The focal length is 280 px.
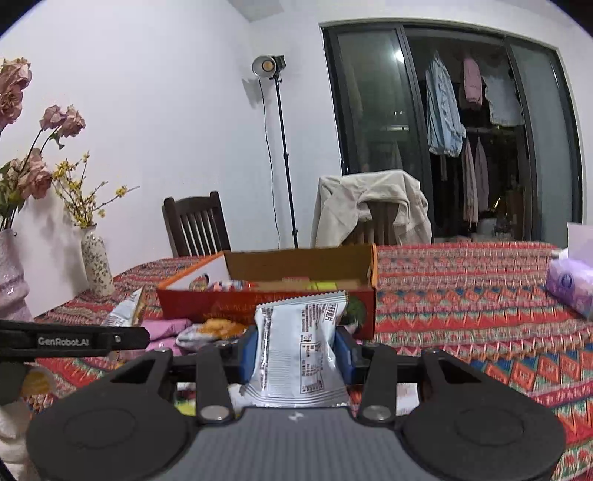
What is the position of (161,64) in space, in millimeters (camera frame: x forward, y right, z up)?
(886, -619, 930)

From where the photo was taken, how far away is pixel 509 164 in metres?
2.72

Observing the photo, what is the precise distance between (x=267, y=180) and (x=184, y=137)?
2.847 ft

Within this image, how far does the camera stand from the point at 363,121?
74.80 inches

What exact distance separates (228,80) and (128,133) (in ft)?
3.26

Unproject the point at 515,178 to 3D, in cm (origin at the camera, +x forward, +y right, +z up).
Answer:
(277.7, 302.9, 123.6)

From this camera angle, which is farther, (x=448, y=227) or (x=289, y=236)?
(x=448, y=227)

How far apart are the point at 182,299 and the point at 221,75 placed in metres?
1.63

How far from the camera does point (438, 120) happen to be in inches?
82.31

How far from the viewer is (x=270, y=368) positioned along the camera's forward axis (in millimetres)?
114

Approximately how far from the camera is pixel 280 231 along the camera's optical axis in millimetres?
2037

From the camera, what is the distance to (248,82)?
1.70m

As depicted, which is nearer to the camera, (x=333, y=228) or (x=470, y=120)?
(x=333, y=228)

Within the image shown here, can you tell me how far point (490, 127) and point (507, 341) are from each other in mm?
3313

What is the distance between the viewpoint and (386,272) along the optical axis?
0.55 m

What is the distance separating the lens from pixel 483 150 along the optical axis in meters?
2.48
